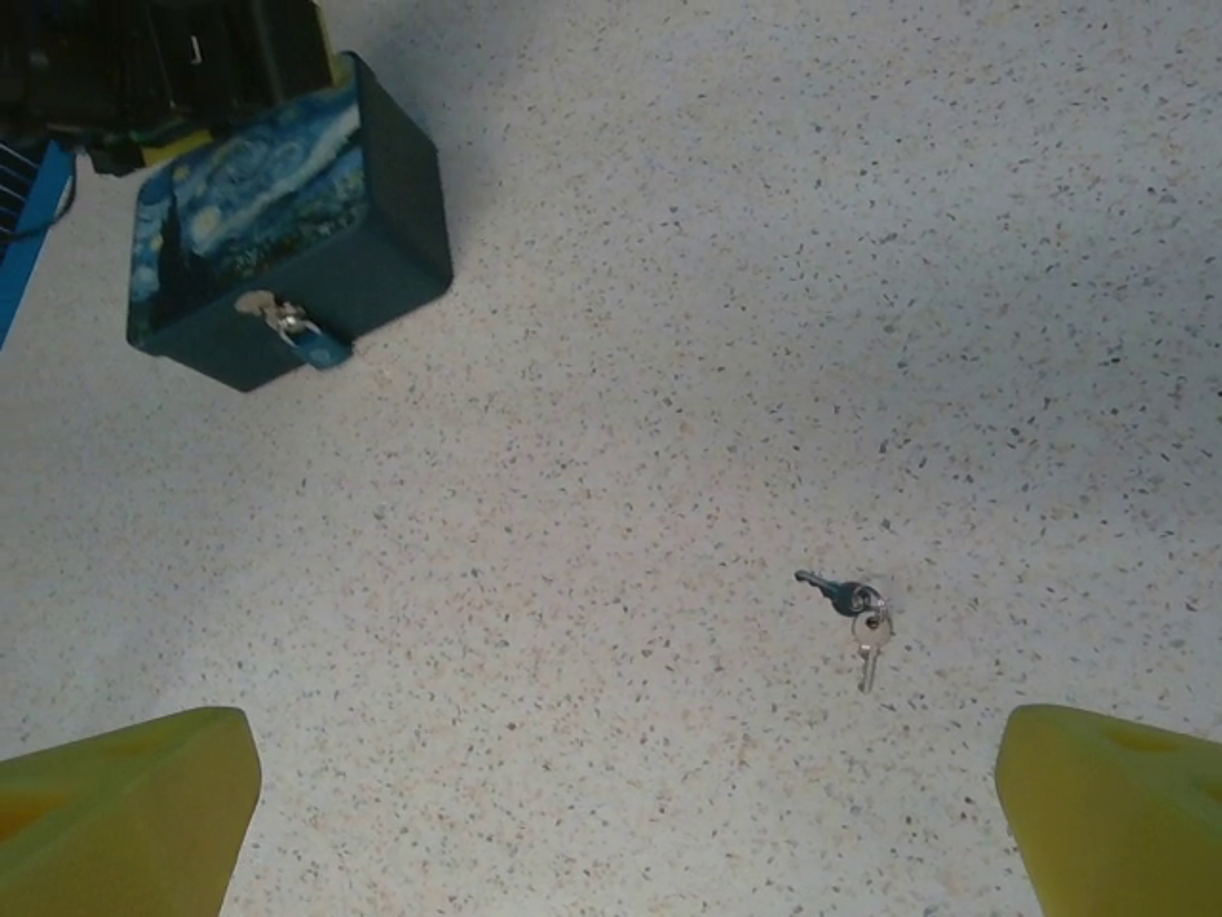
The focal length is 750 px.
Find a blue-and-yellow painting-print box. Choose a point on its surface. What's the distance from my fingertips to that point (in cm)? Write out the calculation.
Where the fingertips would meet: pixel (624, 744), depth: about 9.3 cm
Blue-and-yellow painting-print box: pixel (312, 209), depth: about 38.1 cm
Forward = object depth - fingertip depth = 38.1 - 9.3 = 28.8 cm
Right of the fingertips: about -15.6 cm
Down from the fingertips: about -16.6 cm
Distance = sqrt(forward^2 + right^2 + down^2) = sqrt(28.8^2 + (-15.6)^2 + (-16.6)^2) = 36.7 cm
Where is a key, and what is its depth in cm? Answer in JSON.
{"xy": [871, 629], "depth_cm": 28.1}
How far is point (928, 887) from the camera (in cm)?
25.0
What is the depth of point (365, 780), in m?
0.353
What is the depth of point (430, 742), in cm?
34.5
